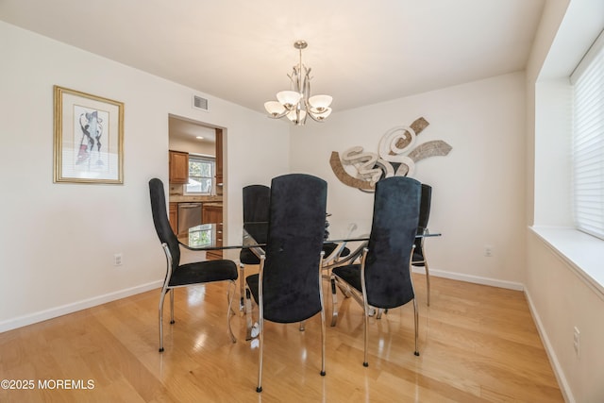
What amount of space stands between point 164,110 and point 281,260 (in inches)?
99.6

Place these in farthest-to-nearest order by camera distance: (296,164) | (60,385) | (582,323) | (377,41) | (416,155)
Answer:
(296,164) → (416,155) → (377,41) → (60,385) → (582,323)

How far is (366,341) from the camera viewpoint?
154 centimetres

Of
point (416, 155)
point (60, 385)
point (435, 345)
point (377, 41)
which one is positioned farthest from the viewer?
point (416, 155)

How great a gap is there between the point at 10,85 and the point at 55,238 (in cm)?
126

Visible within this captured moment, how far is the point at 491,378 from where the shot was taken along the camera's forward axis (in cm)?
144

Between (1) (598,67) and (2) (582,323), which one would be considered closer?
(2) (582,323)

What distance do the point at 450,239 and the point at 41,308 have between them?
4.20 meters

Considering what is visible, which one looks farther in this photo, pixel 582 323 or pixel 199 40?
pixel 199 40

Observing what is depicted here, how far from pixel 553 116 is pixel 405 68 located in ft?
4.39

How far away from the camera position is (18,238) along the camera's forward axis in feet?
6.66

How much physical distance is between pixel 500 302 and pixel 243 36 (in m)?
3.40

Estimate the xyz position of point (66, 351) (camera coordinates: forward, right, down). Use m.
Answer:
(1.69, -1.58, 1.01)

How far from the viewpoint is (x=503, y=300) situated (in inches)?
98.1

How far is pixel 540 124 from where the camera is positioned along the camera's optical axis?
2088 millimetres

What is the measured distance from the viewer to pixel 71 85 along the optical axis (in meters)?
2.27

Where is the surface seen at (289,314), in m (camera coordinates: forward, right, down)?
(1.45, -0.07, 0.65)

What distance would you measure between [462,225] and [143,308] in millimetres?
3577

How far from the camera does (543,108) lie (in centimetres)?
209

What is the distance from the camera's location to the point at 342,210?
402cm

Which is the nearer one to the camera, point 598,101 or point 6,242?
point 598,101

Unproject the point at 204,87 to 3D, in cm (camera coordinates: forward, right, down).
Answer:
(313, -121, -142)

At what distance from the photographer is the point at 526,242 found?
104 inches
